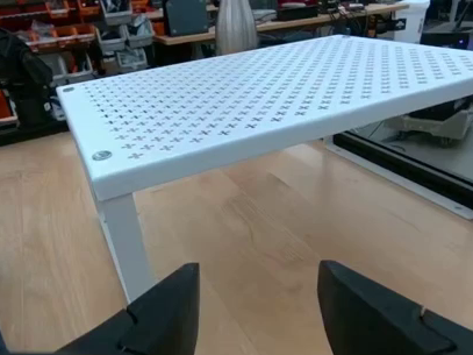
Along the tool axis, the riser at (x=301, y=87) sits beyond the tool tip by 176 millimeters.
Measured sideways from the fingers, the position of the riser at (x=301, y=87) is 44 millimeters right.
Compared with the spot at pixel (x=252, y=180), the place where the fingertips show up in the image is lower.
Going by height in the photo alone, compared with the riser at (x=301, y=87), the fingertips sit lower.
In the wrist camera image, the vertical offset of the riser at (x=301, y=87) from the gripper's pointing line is 45 millimeters up.
